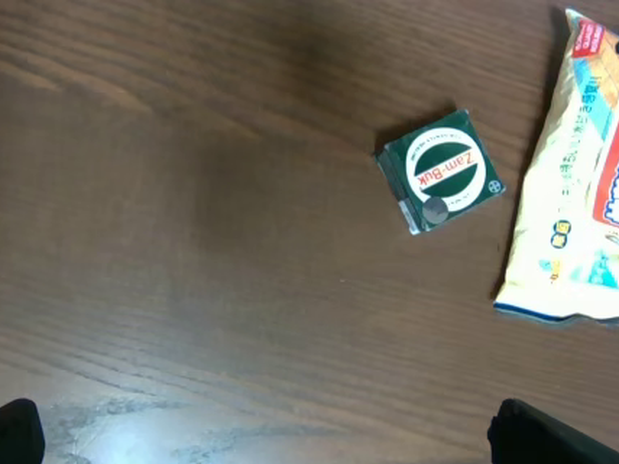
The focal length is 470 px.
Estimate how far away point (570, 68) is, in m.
0.309
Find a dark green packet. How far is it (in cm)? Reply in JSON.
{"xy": [437, 166], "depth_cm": 30.2}
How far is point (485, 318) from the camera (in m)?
0.326
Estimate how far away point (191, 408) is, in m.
0.301
